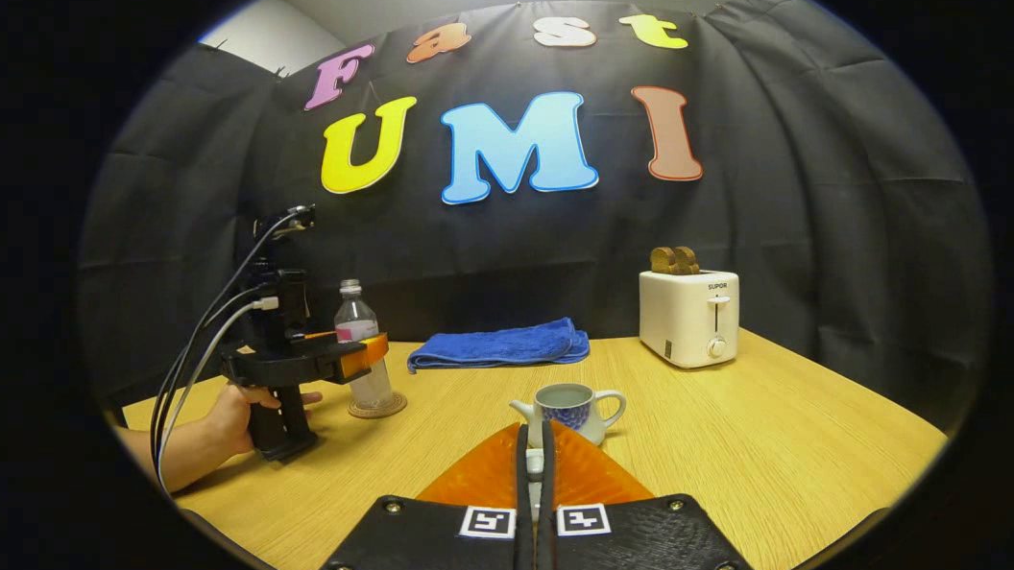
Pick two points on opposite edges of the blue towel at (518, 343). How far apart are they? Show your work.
Physical span ≈ 33.9 cm
Opposite edges: (418, 349), (587, 339)
Span in the image = √((587 - 418)² + (349 - 339)²) = 169 px
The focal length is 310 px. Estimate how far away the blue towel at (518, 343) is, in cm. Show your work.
Depth = focal length · physical span / span in the image = 310 · 33.9 / 169 = 62.2 cm
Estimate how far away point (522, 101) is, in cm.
61.9
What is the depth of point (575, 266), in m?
0.66
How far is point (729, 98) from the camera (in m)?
0.55
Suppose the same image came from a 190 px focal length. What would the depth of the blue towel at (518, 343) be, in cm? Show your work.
Depth = focal length · physical span / span in the image = 190 · 33.9 / 169 = 38.1 cm
